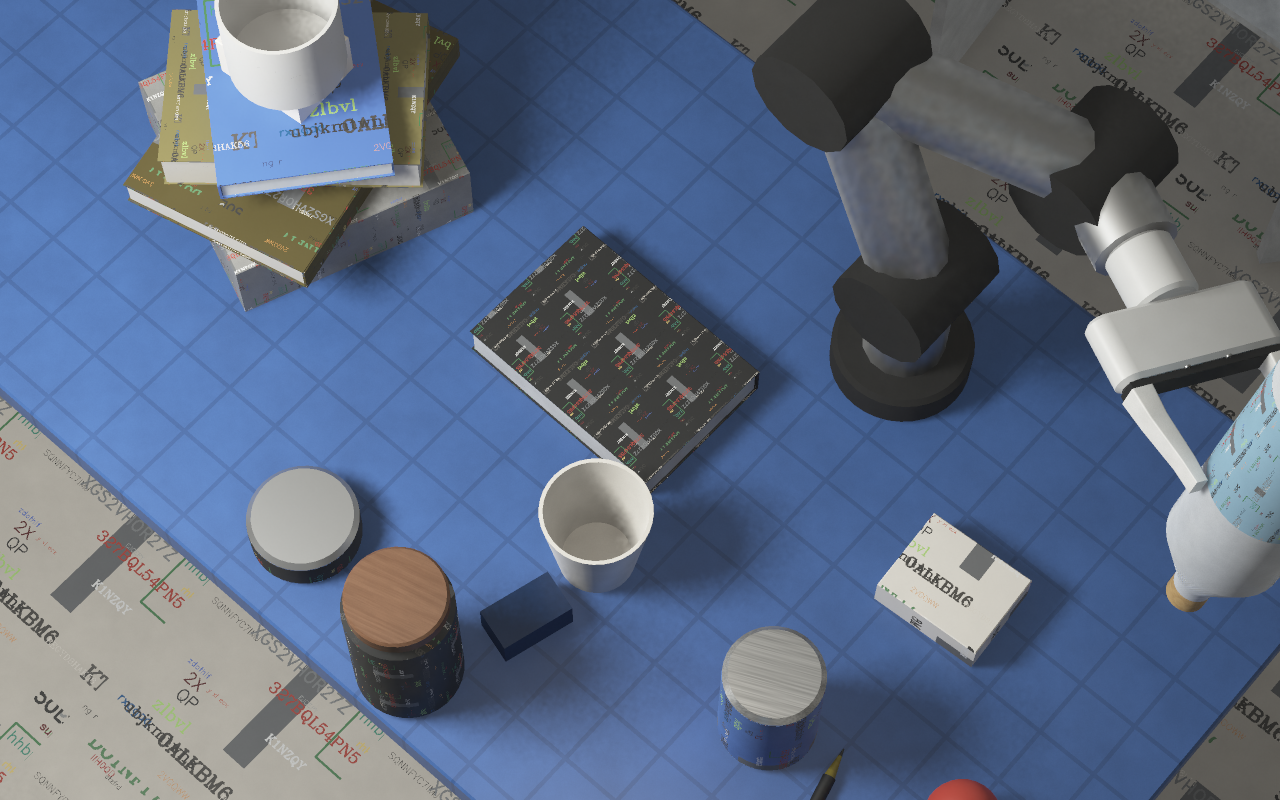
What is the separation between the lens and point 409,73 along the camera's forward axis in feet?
7.179

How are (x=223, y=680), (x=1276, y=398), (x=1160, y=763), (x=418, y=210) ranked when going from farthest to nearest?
1. (x=223, y=680)
2. (x=418, y=210)
3. (x=1160, y=763)
4. (x=1276, y=398)

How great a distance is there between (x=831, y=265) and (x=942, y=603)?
307mm

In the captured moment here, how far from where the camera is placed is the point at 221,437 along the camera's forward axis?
2194 mm

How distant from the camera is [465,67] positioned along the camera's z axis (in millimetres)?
2336

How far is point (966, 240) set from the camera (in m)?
2.075

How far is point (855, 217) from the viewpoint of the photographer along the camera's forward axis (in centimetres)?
202.4

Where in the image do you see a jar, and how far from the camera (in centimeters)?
[402, 632], 196.9 centimeters

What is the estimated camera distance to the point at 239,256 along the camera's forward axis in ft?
7.179

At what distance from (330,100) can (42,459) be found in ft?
2.891

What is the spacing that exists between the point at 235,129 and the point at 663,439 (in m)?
0.397

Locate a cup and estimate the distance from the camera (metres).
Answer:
(596,522), 2.162 metres

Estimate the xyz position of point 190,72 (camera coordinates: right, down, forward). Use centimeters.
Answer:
(-34.4, -25.1, 218.7)

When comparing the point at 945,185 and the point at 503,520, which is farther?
the point at 945,185

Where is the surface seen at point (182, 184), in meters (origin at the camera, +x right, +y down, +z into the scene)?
(-0.350, -0.165, 2.186)

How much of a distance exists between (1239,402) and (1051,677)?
90.0cm

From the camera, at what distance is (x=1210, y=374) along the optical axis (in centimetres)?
197.5

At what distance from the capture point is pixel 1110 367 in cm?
195.6
